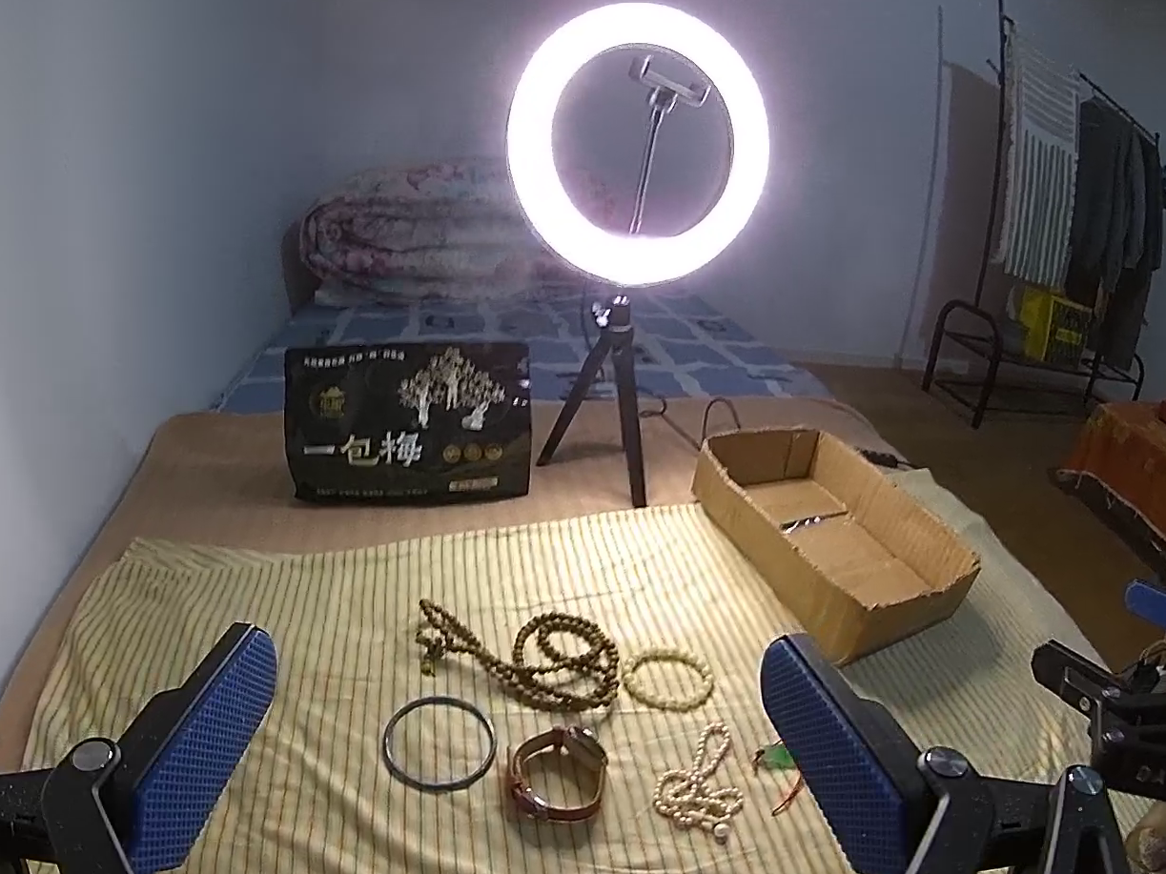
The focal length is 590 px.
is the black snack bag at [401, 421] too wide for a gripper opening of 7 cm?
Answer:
yep
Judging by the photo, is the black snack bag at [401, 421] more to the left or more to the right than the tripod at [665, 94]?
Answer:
left
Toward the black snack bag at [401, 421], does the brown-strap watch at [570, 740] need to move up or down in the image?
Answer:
up
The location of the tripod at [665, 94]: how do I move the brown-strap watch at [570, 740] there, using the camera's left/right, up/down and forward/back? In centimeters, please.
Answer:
right 10 cm, up 48 cm and forward 10 cm
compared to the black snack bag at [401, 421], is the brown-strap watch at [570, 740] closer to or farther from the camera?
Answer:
closer
